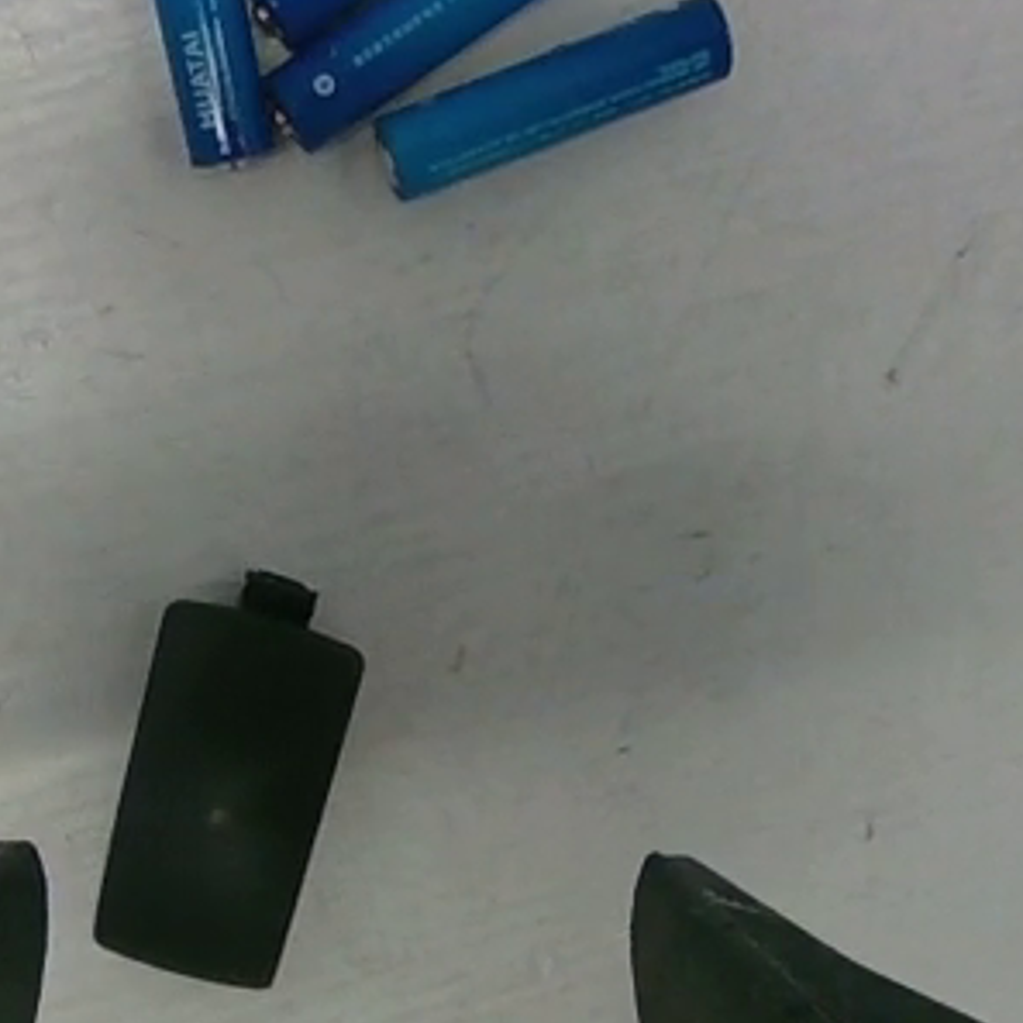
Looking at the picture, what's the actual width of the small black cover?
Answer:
2.6cm
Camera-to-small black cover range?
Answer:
17.9cm
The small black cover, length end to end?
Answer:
5.8cm
